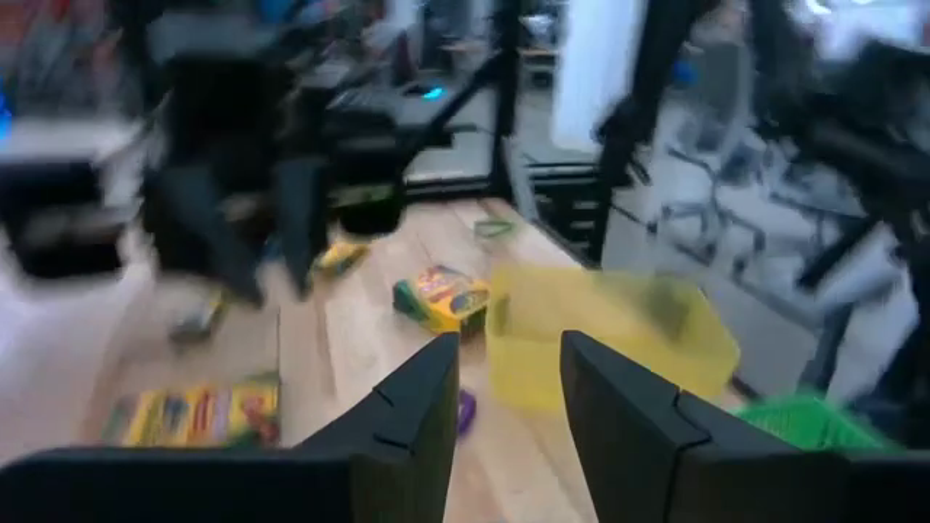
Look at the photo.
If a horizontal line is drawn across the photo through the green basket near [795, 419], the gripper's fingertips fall above it.
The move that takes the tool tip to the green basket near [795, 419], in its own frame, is 20.6 centimetres right, 14.6 centimetres down and 16.0 centimetres forward.
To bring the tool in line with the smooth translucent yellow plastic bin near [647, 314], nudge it right.
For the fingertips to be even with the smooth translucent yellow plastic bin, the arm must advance 31.7 centimetres.
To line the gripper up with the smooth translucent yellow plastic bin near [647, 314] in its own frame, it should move 16.2 centimetres right and 14.4 centimetres down.
